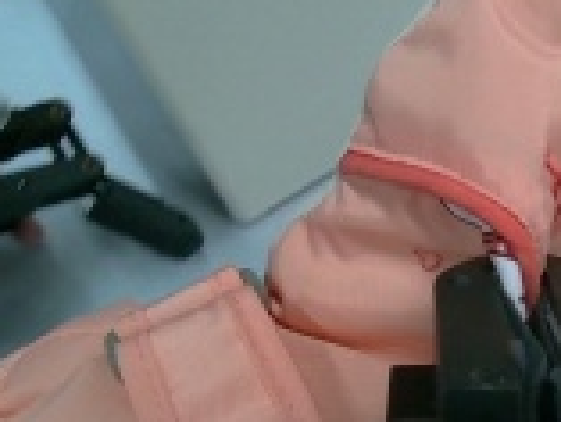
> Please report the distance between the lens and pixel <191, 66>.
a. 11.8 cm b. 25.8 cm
b
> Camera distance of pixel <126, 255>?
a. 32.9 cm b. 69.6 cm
a
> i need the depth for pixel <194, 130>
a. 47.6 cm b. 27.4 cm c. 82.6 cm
b
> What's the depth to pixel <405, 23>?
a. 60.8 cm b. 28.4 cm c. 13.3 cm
b
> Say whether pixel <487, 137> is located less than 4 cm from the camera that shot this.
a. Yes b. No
b
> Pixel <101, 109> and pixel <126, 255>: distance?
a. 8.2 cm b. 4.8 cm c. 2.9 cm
a
